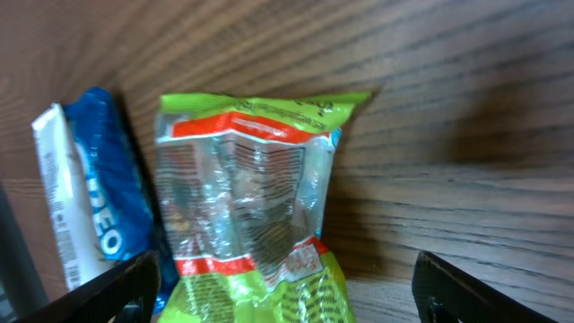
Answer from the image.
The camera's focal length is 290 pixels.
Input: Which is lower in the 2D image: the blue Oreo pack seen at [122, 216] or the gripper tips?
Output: The gripper tips.
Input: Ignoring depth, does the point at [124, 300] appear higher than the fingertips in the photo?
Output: No.
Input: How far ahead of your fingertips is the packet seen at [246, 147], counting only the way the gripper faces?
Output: Roughly 4.2 centimetres.
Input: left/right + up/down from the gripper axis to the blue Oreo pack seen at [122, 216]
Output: Left by 12.0 centimetres; down by 5.5 centimetres.
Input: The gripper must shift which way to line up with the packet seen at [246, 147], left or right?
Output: Left.
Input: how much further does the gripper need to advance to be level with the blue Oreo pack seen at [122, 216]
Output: Roughly 10.3 centimetres.
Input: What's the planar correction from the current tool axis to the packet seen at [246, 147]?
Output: Left by 1.6 centimetres; up by 2.5 centimetres.
